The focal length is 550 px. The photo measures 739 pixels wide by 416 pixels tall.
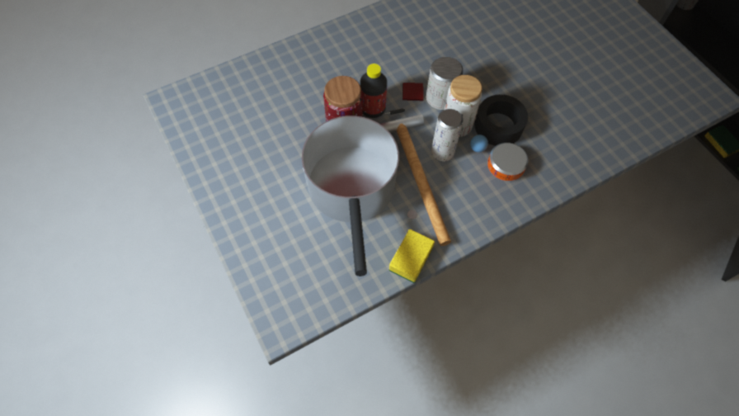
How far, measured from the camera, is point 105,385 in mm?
1629

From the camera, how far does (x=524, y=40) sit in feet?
4.73

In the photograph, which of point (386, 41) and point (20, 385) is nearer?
point (386, 41)

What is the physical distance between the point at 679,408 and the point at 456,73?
1.19 m

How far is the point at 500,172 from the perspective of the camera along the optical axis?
122.0 cm

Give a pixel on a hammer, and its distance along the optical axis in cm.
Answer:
[419,172], 122.3 cm

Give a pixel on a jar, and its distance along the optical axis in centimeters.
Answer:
(464, 100), 117.7 centimeters

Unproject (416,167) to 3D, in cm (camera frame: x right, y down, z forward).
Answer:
(10.5, -9.1, 123.0)

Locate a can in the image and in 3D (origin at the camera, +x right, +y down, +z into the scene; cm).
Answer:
(507, 162), at (30.6, -10.1, 122.7)

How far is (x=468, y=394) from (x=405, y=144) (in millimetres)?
810

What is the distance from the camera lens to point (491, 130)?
1.25 meters

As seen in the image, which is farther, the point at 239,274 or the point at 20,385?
the point at 20,385

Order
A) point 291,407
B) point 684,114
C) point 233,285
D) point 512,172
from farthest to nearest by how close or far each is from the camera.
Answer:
point 291,407 → point 684,114 → point 512,172 → point 233,285

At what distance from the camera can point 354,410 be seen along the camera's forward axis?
5.261ft

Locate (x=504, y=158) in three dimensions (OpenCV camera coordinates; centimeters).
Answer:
(30.0, -11.1, 123.2)

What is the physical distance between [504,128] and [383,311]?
74.9 cm

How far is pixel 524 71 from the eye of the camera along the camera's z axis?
1.39 metres

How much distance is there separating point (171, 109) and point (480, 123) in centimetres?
73.3

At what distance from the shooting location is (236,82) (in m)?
1.37

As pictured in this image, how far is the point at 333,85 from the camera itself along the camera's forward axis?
3.892 feet
